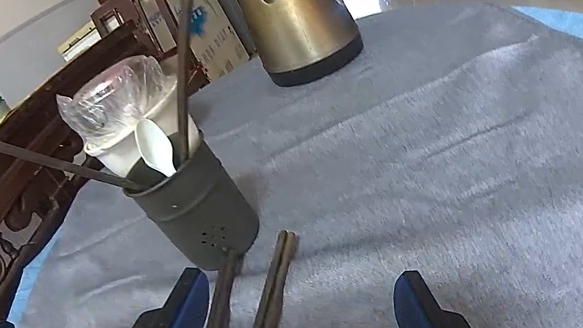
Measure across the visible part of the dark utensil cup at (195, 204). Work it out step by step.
Actual size ≈ 7.2 cm
Endpoints: (160, 229), (232, 179)
Size in pixels = √((232 - 160)² + (229 - 179)²) = 88 px
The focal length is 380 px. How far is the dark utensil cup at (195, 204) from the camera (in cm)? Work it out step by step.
Distance from the camera = focal length × actual size / size in pixels = 380 × 7.2 / 88 = 31.1 cm
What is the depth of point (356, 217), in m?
0.299
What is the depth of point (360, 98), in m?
0.437
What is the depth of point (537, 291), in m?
0.184
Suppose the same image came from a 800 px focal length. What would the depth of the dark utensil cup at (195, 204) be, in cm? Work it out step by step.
Distance from the camera = focal length × actual size / size in pixels = 800 × 7.2 / 88 = 65.5 cm
